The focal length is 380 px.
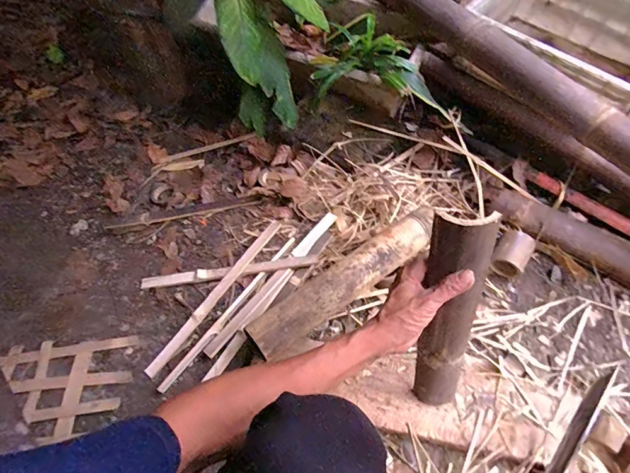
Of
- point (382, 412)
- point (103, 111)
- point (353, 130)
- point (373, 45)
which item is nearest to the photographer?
point (382, 412)

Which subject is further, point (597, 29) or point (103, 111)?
point (103, 111)

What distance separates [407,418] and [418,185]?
526 millimetres

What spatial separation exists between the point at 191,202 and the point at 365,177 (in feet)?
1.49

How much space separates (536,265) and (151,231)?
899mm

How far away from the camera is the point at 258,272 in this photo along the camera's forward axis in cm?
83.2

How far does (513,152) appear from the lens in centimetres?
95.4

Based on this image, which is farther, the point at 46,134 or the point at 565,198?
the point at 46,134

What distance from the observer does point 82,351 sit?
30.96 inches

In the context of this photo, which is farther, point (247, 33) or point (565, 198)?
point (565, 198)

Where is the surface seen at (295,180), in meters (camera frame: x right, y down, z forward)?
(-0.051, -0.145, 0.995)

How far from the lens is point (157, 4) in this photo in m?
1.10

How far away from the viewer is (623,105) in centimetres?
75.5

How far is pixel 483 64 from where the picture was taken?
91.7 centimetres

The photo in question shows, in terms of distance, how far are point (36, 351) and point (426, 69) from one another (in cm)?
109.4

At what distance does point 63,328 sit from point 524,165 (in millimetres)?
1124

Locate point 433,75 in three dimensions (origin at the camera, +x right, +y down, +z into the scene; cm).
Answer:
(30.0, -40.7, 97.3)

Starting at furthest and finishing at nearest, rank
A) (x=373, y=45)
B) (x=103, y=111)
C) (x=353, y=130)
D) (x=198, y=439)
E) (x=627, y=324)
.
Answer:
(x=103, y=111), (x=353, y=130), (x=373, y=45), (x=627, y=324), (x=198, y=439)

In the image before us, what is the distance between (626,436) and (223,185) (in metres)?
0.96

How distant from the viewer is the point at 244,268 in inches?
32.46

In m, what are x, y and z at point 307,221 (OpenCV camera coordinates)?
(-0.018, -0.036, 0.941)

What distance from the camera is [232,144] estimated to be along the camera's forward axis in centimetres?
112.1

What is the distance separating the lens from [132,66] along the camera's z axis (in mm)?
1233
